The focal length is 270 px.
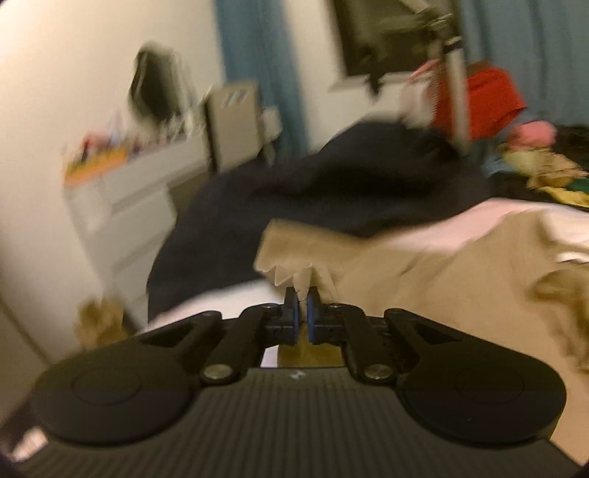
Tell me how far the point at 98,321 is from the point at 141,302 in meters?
0.23

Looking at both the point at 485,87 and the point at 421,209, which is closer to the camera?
the point at 421,209

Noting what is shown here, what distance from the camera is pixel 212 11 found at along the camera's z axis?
1.63 metres

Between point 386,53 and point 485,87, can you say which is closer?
point 485,87

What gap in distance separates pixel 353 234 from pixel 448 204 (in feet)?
0.54

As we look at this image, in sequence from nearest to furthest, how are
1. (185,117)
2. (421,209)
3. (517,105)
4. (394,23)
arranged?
(421,209) < (517,105) < (394,23) < (185,117)

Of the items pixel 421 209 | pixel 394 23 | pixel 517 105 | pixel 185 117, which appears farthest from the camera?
pixel 185 117

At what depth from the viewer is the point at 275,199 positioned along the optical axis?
0.40m

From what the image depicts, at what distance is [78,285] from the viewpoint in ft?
3.31

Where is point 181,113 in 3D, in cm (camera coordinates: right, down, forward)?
(-80.7, -79.5, 161.3)

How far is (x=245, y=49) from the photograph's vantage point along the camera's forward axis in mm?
1749

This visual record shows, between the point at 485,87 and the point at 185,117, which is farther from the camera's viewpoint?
the point at 185,117

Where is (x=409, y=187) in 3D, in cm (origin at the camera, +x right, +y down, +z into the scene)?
(15.7, -6.0, 36.4)

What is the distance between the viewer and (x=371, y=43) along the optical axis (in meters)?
1.45

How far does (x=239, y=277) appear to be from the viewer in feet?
1.17

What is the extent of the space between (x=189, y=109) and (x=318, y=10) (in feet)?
3.78

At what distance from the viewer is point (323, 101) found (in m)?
1.75

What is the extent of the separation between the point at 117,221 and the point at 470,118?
150.1 cm

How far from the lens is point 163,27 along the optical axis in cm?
132.9

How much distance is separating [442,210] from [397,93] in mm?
1404

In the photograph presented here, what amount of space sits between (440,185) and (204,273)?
37.5 cm

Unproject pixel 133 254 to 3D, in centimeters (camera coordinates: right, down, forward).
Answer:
(-71.3, 10.9, 101.3)

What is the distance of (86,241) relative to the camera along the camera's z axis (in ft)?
2.85
